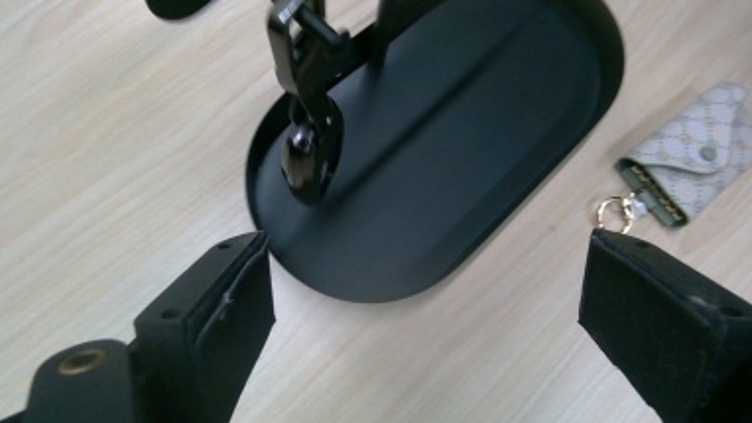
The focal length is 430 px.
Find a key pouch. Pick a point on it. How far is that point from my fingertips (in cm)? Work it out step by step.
Where the fingertips would meet: pixel (422, 256), depth: about 11.4 cm
Key pouch: pixel (680, 168), depth: about 29.0 cm
Ahead = object depth - fingertip depth = 29.0 - 11.4 = 17.6 cm
Right of the fingertips: about 19.2 cm
Down from the fingertips: about -4.9 cm
Straight-line distance = sqrt(ahead^2 + right^2 + down^2) = sqrt(17.6^2 + 19.2^2 + (-4.9)^2) = 26.5 cm
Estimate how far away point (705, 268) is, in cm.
30.6
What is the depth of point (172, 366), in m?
0.065
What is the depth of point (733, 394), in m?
0.065
